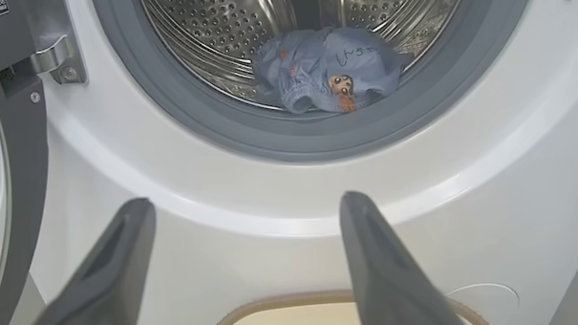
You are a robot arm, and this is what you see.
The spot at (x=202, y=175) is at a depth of 41.8cm.
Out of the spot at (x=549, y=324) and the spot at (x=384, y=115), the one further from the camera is the spot at (x=549, y=324).
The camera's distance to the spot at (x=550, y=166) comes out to 41.6cm.
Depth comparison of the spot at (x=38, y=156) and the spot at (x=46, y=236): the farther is the spot at (x=46, y=236).
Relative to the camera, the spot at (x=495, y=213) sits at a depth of 44.6cm.
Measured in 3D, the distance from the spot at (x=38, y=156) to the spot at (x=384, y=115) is 27.5cm.
